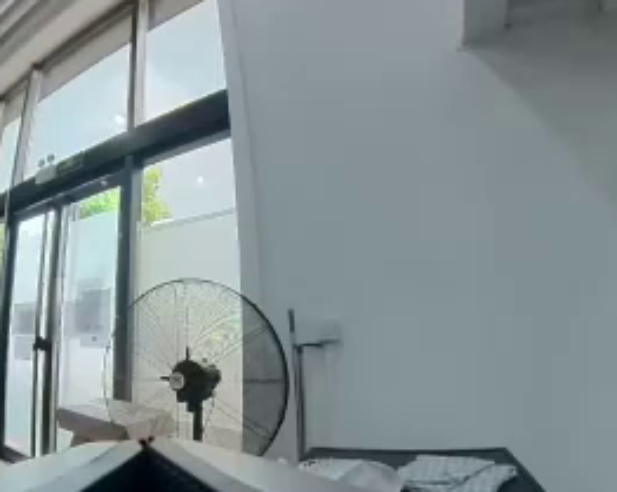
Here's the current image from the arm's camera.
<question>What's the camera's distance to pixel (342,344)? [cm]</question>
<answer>147.2 centimetres</answer>
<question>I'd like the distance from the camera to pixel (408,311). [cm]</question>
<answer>145.1 centimetres</answer>
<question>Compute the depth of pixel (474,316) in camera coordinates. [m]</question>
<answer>1.393 metres</answer>
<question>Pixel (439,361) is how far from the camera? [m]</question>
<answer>1.384 metres</answer>
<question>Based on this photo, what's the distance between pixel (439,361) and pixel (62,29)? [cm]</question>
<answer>441.4 centimetres</answer>
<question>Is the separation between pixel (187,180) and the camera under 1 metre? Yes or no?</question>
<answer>No</answer>
